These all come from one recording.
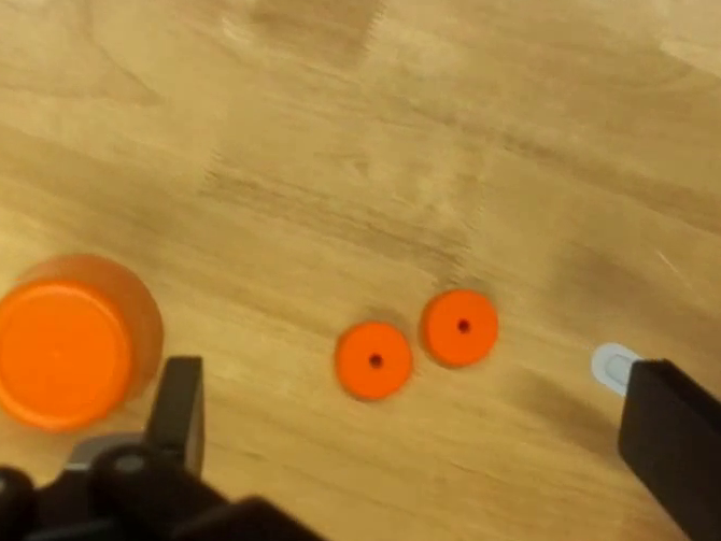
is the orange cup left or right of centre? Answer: left
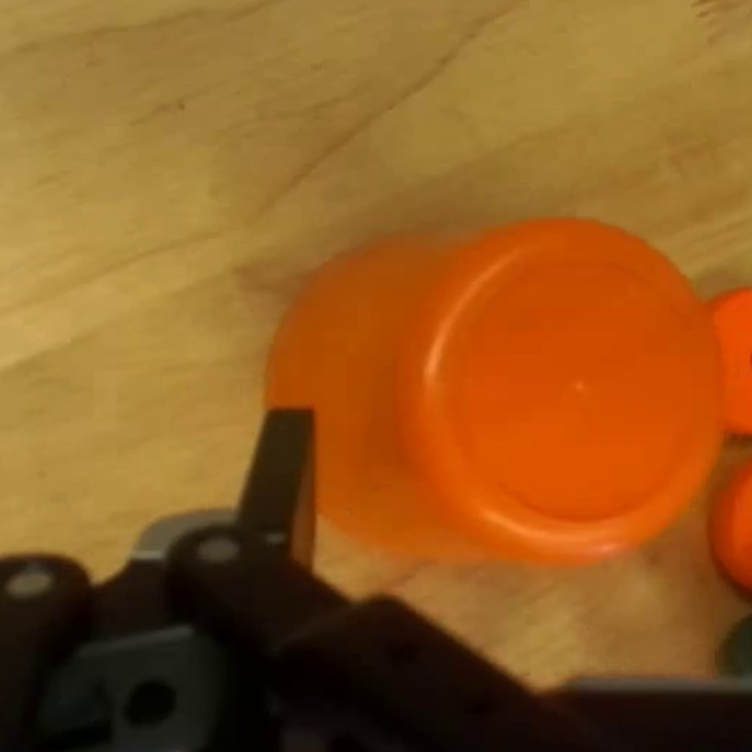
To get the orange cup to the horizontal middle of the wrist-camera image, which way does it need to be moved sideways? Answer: left
